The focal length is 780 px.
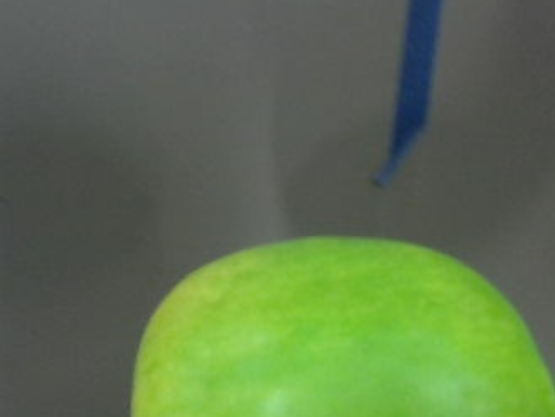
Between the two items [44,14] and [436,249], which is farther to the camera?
[436,249]

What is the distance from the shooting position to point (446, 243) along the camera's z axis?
239 millimetres

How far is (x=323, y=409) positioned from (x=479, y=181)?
0.117 m

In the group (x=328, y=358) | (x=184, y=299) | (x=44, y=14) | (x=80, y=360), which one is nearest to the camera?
(x=328, y=358)

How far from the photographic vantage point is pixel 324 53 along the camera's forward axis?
224mm

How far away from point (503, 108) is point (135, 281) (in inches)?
4.77

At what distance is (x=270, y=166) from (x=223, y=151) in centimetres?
1.5

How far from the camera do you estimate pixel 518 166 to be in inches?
9.29

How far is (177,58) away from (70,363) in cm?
9.7

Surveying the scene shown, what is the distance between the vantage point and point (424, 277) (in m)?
0.163

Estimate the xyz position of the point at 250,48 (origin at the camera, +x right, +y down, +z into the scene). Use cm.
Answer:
(-0.8, -4.6, 22.2)

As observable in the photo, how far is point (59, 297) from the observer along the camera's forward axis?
0.767 ft

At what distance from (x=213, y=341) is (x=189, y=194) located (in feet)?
0.273

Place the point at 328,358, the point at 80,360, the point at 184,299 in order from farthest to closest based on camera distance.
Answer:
the point at 80,360 → the point at 184,299 → the point at 328,358

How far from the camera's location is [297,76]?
22.5cm

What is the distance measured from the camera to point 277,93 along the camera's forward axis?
22.6 centimetres

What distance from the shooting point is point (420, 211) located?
236 mm

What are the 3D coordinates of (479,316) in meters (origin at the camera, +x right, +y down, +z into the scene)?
(0.041, 0.022, 0.159)

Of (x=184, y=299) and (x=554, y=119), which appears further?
(x=554, y=119)

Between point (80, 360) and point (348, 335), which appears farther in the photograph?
point (80, 360)

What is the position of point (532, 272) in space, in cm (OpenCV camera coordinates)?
(7.9, 2.0, 24.3)

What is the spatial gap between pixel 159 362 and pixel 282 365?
0.027 m

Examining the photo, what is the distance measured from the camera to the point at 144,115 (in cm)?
22.4
